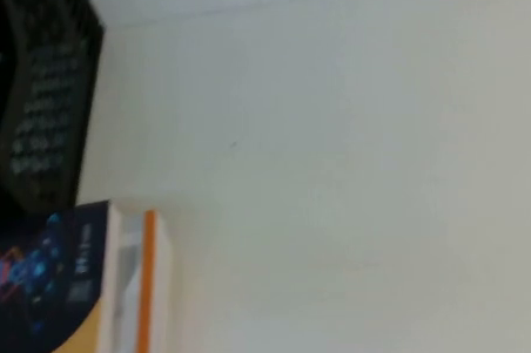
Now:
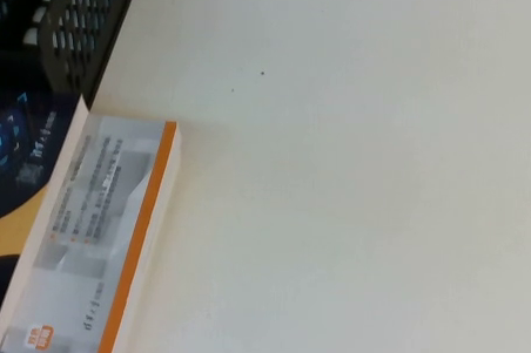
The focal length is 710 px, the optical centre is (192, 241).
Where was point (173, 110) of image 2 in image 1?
[155, 200]
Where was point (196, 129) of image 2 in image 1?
[182, 211]
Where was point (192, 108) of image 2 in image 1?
[172, 192]
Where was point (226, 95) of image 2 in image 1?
[203, 171]
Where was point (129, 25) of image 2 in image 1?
[95, 133]
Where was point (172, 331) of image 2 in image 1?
out of view
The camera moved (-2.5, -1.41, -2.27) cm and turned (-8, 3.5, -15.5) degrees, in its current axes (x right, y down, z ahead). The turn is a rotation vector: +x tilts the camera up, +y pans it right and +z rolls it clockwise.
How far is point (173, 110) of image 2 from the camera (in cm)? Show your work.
Same point in image 1: (155, 200)
Lens distortion: small
Without the rotation = (155, 200) rotated by (8, -3.5, 15.5) degrees = (137, 85)
Disparity in x = 137 - 173 = -36 px
Pixels from centre = 137 - 192 = -55 px
Depth = (focal length · move right - pixels from centre · move ahead) / disparity = (710 · (-2.5) - (-55) · (-2.27)) / (-36) = (-1775 - 124.85) / (-36) = -1899.85 / (-36) = 52.8 cm
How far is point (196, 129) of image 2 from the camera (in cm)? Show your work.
Same point in image 1: (182, 211)
Lens distortion: small
Without the rotation = (182, 211) rotated by (8, -3.5, 15.5) degrees = (161, 104)
Disparity in x = 161 - 196 = -35 px
Pixels from centre = 161 - 192 = -31 px
Depth = (focal length · move right - pixels from centre · move ahead) / disparity = (710 · (-2.5) - (-31) · (-2.27)) / (-35) = (-1775 - 70.37) / (-35) = -1845.37 / (-35) = 52.7 cm
